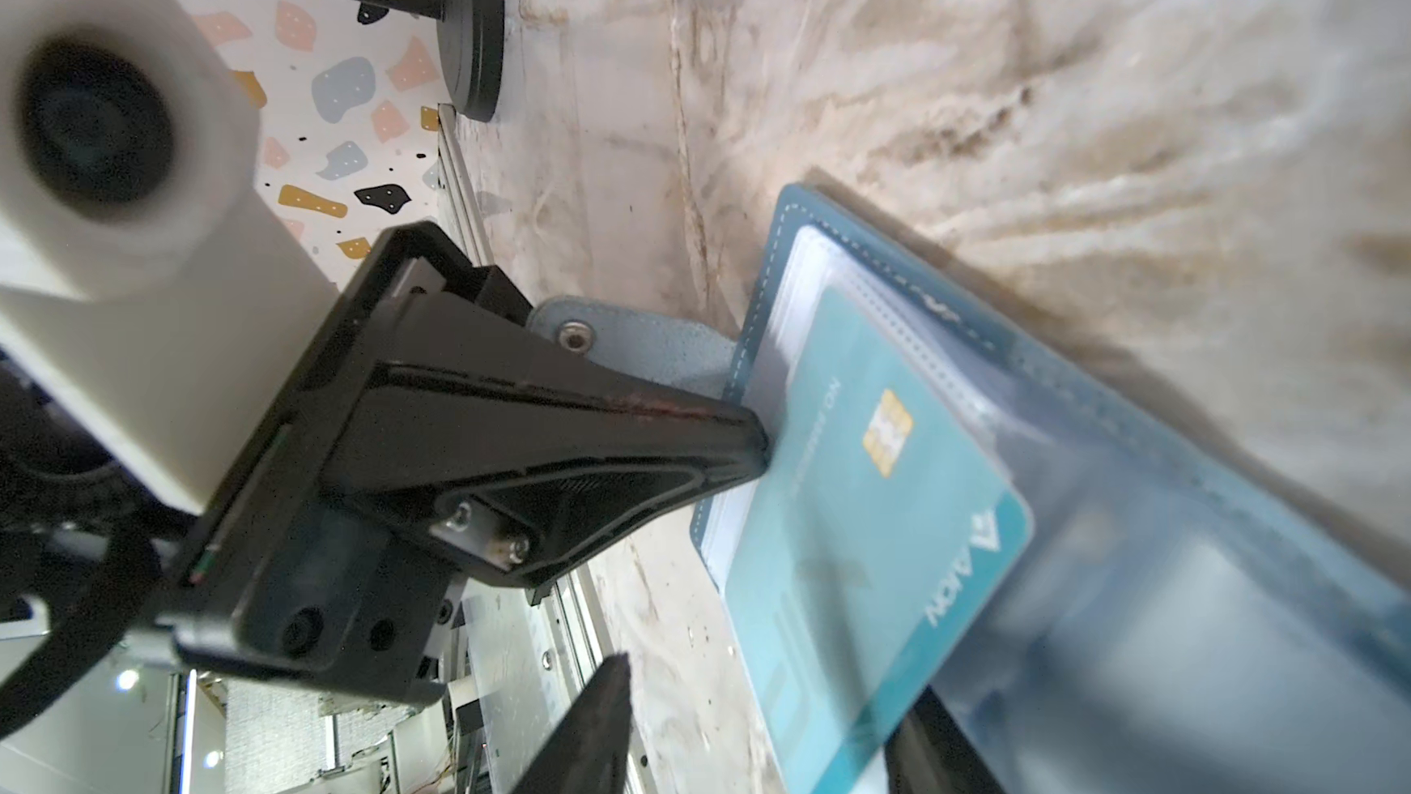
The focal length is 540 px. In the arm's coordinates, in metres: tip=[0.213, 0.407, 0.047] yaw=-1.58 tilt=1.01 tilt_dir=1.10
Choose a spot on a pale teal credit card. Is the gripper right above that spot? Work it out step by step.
Pale teal credit card: pixel (837, 564)
Where the gripper would land: (807, 661)
Gap right in the picture ~ 0.007 m
Gap up in the picture ~ 0.020 m
Picture right, in the arm's axes = (cos(yaw), sin(yaw)) = (cos(-1.58), sin(-1.58)) = (-0.009, -1.000)
Picture up, in the arm's axes = (-sin(yaw), cos(yaw)) = (1.000, -0.009)
Move = gap right * picture right + gap up * picture up = 0.007 * (-0.009, -1.000) + 0.020 * (1.000, -0.009) = (0.020, -0.007) m
Goal = tip + move = (0.213, 0.407) + (0.020, -0.007) = (0.233, 0.400) m
Distance to move = sqrt(0.020**2 + (-0.007)**2) = 0.021 m
Lined up (within 0.02 m)? 0.021 >= 0.02, so no
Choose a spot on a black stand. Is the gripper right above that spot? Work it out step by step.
Black stand: pixel (473, 1)
Where the gripper would land: (807, 661)
Gap right in the picture ~ -0.257 m
Gap up in the picture ~ 0.218 m
Picture right, in the arm's axes = (cos(yaw), sin(yaw)) = (cos(-1.58), sin(-1.58)) = (-0.009, -1.000)
Picture up, in the arm's axes = (-sin(yaw), cos(yaw)) = (1.000, -0.009)
Move = gap right * picture right + gap up * picture up = -0.257 * (-0.009, -1.000) + 0.218 * (1.000, -0.009) = (0.220, 0.255) m
Goal = tip + move = (0.213, 0.407) + (0.220, 0.255) = (0.433, 0.662) m
Distance to move = sqrt(0.220**2 + 0.255**2) = 0.337 m
Lined up (within 0.02 m)? 0.337 >= 0.02, so no
